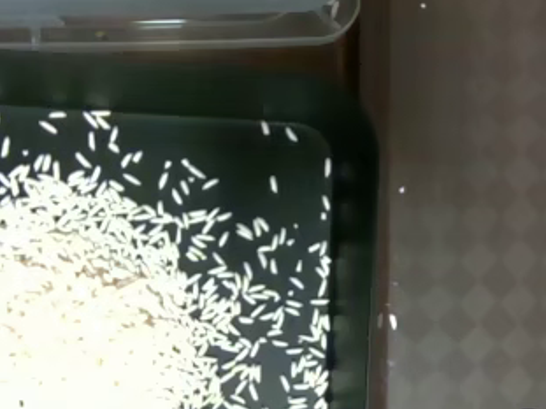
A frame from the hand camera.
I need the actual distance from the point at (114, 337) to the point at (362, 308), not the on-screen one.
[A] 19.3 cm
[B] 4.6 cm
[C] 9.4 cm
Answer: C
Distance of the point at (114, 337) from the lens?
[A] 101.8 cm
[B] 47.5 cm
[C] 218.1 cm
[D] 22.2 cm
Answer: D
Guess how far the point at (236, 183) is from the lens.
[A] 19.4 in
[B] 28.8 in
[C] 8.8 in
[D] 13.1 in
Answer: C
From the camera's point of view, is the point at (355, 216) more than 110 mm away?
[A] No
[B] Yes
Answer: B
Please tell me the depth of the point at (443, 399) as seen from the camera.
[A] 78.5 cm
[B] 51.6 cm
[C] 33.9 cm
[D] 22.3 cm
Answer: D
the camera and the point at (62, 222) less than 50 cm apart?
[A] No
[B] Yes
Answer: B
